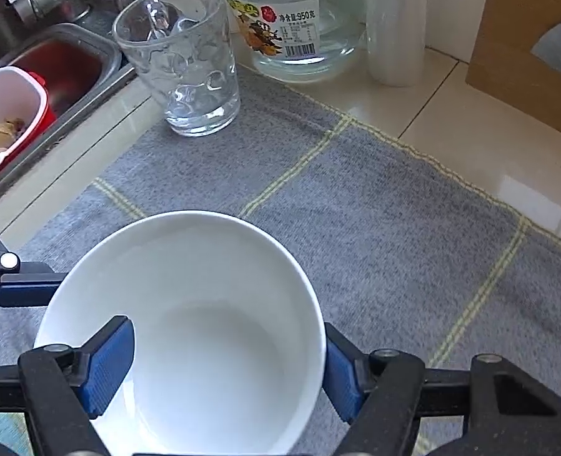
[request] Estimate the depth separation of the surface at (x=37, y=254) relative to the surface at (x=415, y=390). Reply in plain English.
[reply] Relative to the camera, the surface at (x=37, y=254) is deeper than the surface at (x=415, y=390) by 8.4 in.
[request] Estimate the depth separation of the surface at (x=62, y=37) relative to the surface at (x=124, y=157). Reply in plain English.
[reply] Relative to the camera, the surface at (x=62, y=37) is deeper than the surface at (x=124, y=157) by 5.8 in.
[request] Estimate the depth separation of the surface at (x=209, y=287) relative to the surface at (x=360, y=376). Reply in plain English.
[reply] Relative to the camera, the surface at (x=209, y=287) is deeper than the surface at (x=360, y=376) by 2.3 in.
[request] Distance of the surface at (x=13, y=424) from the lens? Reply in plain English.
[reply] The depth of the surface at (x=13, y=424) is 9.1 in.
